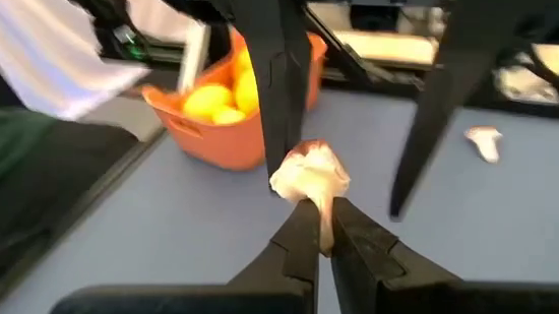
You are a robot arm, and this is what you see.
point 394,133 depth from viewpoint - 398 mm
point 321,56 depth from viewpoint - 429 mm
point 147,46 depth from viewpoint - 630 mm
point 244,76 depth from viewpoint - 403 mm
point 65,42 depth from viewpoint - 2040 mm
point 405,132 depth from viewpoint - 395 mm
